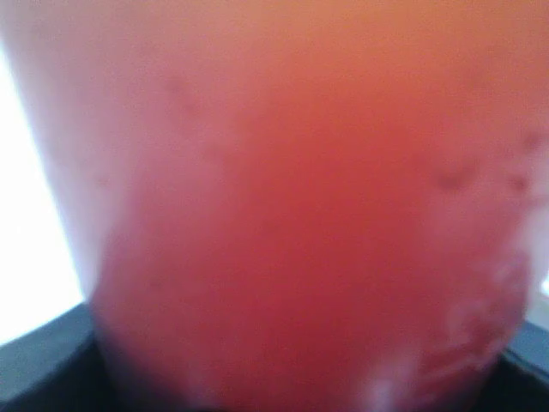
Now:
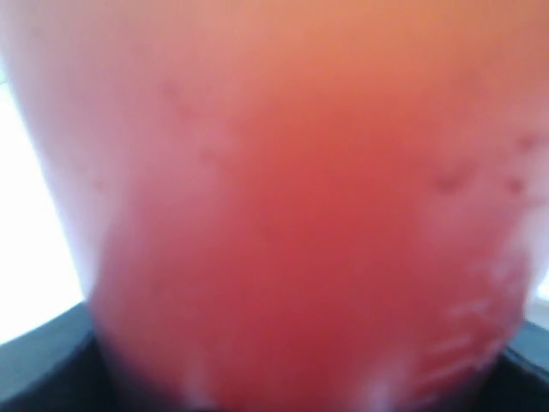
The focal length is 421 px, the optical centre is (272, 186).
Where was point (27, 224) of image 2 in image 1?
[15, 156]
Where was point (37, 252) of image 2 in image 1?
[23, 188]
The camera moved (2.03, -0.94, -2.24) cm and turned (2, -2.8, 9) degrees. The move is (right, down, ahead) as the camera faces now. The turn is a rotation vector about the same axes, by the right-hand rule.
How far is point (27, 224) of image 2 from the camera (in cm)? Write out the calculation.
Same point in image 1: (15, 156)
Lens distortion: small
With the camera's turn undone = (15, 156) rotated by (-2, 2.8, -9) degrees = (42, 209)
Shift in x = 42 - 27 = 15 px
Pixels from centre = 42 - 272 = -230 px
Depth = (focal length * move right - pixels from centre * move ahead) / shift = (421 * 2.03 - (-230) * (-2.24)) / 15 = (854.63 - 515.2) / 15 = 339.43 / 15 = 22.6 cm
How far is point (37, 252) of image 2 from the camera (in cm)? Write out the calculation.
Same point in image 1: (23, 188)
Lens distortion: small
With the camera's turn undone = (23, 188) rotated by (-2, 2.8, -9) degrees = (54, 239)
Shift in x = 54 - 37 = 17 px
Pixels from centre = 54 - 272 = -218 px
Depth = (focal length * move right - pixels from centre * move ahead) / shift = (421 * 2.03 - (-218) * (-2.24)) / 17 = (854.63 - 488.32) / 17 = 366.31 / 17 = 21.5 cm
